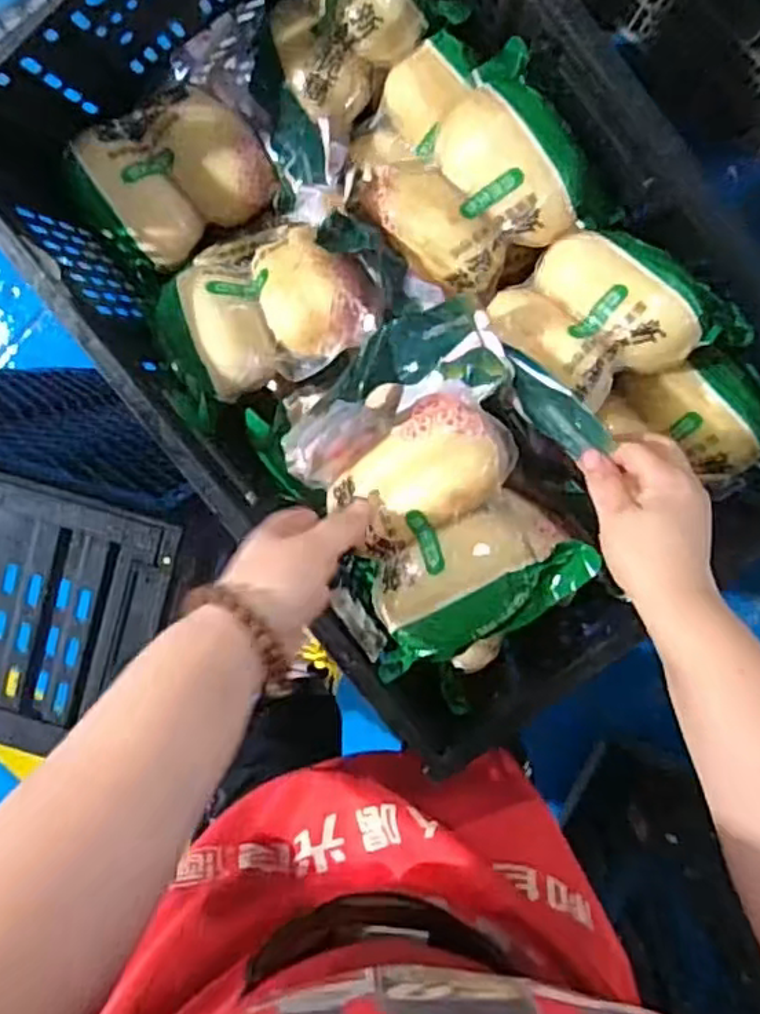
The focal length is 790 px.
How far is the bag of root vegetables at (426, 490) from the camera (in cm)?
56.8
